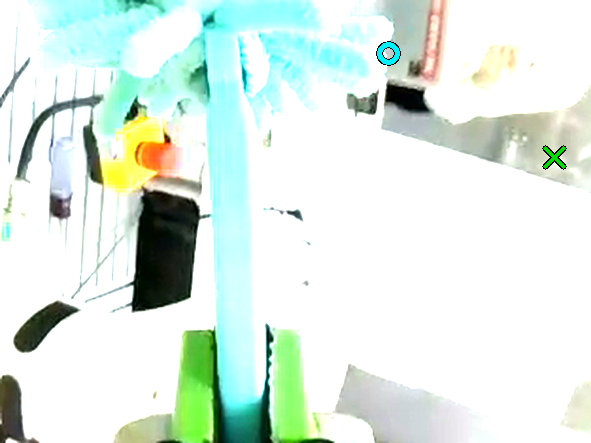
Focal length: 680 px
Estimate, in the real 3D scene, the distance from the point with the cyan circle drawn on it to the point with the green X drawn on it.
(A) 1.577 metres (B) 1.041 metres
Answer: (A)
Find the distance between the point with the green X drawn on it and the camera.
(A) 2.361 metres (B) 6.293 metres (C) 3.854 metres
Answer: (A)
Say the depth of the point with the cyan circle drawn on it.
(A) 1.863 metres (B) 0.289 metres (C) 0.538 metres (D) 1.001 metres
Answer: (D)
